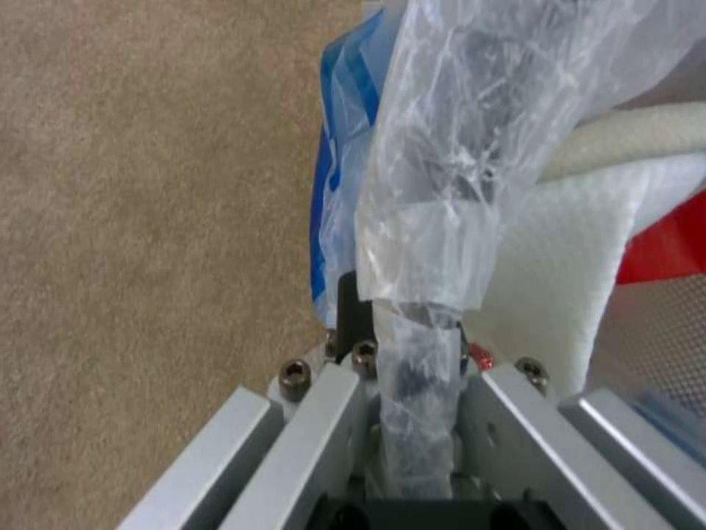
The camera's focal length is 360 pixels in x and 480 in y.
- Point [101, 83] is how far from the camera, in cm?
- 36.5 cm, roughly.
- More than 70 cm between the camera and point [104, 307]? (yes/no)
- no
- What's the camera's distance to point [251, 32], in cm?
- Looks like 43.0 cm.
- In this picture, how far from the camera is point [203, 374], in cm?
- Somewhere near 33.2 cm.
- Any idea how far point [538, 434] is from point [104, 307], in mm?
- Roughly 360 mm in a straight line.
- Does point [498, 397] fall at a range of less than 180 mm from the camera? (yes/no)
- yes
